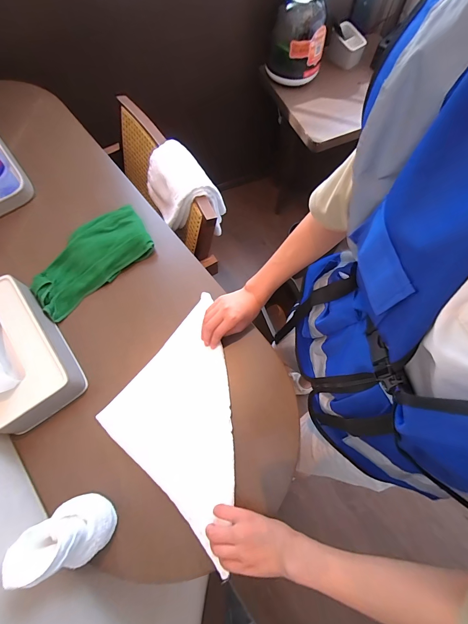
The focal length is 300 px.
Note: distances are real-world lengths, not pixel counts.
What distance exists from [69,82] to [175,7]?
1.791 ft

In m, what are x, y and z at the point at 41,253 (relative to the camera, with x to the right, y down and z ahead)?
(-0.508, -0.155, 0.791)

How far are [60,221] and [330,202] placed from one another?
75.2cm

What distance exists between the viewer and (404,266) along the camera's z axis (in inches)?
8.10

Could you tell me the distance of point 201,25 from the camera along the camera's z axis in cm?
112.0

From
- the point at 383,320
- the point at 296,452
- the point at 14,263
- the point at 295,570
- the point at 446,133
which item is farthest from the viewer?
the point at 14,263

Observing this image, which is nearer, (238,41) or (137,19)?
(137,19)

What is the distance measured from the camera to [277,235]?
1718 millimetres

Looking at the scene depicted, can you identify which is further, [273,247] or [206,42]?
[273,247]

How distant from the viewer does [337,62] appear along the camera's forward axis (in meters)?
1.19

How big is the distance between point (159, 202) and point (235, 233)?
38.45 inches

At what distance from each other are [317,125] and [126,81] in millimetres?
891

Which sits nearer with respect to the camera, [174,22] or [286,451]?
[286,451]

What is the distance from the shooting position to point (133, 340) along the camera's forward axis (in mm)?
622

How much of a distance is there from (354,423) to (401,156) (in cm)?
29.1

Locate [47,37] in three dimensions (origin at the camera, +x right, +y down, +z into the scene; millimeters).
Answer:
(-644, -947, 1031)

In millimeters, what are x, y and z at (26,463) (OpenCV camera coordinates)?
(-345, 252, 498)

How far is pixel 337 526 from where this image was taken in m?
1.22

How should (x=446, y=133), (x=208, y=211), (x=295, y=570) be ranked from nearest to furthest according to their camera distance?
(x=446, y=133)
(x=295, y=570)
(x=208, y=211)

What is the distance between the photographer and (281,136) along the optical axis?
1.47 m

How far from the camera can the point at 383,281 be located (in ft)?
0.76

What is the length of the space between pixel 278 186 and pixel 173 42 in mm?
757

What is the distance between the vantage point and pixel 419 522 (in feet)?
3.78
